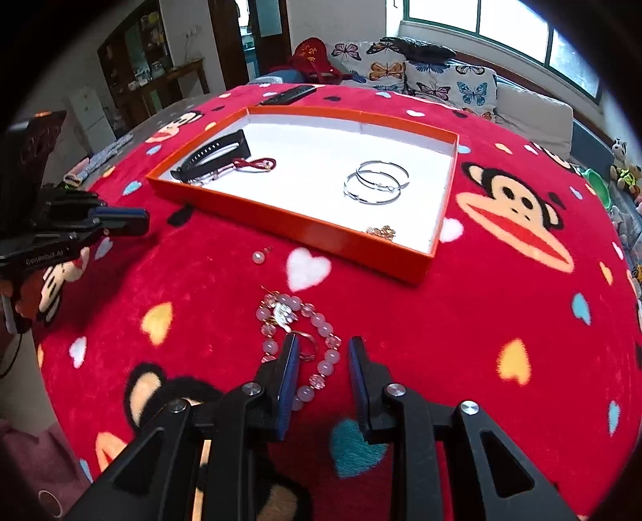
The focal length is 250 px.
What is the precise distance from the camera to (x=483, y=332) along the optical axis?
0.124 metres

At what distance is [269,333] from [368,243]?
0.245 feet

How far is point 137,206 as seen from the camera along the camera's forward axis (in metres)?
0.224

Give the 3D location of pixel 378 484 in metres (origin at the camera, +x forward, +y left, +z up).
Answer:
(0.086, -0.028, -0.102)

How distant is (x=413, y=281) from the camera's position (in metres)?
0.139

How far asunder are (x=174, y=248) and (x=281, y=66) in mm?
1676

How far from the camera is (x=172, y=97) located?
204.7cm

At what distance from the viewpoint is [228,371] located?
4.88 inches

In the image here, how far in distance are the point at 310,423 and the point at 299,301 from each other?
70mm

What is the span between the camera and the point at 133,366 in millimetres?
124

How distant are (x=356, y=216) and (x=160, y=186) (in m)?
0.204

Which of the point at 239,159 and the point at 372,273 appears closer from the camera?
the point at 372,273

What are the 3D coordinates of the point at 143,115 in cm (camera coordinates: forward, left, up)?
(237.6, 271.6, 245.7)

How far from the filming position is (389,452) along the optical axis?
0.314ft

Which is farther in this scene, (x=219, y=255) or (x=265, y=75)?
(x=265, y=75)

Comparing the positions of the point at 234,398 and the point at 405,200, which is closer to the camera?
the point at 234,398

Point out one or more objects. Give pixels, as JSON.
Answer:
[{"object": "pink bead bracelet", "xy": [321, 321]}]

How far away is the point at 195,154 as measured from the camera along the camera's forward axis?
0.248 m
